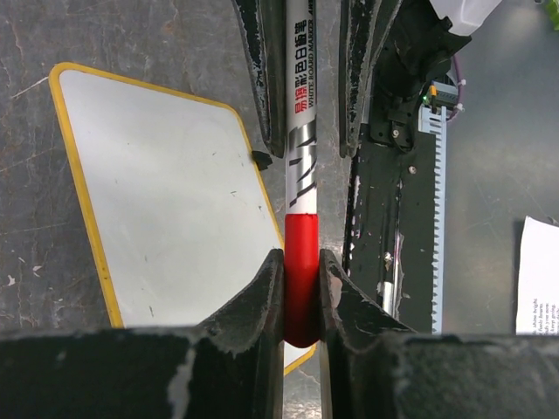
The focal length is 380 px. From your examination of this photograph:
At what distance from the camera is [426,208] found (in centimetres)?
49.2

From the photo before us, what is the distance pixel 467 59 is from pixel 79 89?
541 mm

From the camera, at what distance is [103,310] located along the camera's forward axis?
1.348ft

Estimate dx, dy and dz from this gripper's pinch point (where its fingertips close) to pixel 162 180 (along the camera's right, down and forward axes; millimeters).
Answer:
(-108, -44, 180)

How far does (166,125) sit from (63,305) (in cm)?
22.0

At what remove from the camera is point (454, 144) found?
52.6 centimetres

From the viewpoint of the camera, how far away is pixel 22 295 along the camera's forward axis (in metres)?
0.40

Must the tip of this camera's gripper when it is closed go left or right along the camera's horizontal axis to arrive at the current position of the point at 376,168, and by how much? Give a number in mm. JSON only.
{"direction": "right", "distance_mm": 122}

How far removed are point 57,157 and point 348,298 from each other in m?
0.45

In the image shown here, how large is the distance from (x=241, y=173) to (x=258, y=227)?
65 mm

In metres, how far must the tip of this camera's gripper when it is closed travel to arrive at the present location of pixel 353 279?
0.33

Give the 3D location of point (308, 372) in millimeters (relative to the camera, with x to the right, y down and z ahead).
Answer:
(34, 184, 424)

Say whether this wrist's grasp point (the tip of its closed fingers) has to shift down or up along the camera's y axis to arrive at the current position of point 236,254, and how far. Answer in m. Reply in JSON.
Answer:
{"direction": "down", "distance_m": 0.023}

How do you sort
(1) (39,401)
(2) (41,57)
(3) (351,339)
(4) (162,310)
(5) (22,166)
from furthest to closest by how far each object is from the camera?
(2) (41,57)
(5) (22,166)
(4) (162,310)
(3) (351,339)
(1) (39,401)

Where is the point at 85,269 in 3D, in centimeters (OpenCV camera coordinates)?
(-20.7, 6.4, 41.9)

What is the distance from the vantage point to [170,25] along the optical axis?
0.51 meters

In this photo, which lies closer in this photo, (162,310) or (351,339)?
(351,339)

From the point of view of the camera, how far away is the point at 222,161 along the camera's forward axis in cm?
40.5

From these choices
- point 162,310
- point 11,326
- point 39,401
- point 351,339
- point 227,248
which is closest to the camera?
point 39,401

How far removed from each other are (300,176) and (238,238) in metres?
0.26

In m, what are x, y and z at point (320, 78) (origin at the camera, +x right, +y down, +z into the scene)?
(0.058, -0.181, 0.521)

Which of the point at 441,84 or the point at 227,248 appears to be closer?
the point at 227,248

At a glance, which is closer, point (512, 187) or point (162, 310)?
point (162, 310)

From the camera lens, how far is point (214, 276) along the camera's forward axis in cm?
32.7

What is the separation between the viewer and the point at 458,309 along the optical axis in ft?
1.52

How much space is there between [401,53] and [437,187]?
0.18 metres

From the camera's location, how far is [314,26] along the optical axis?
0.12 meters
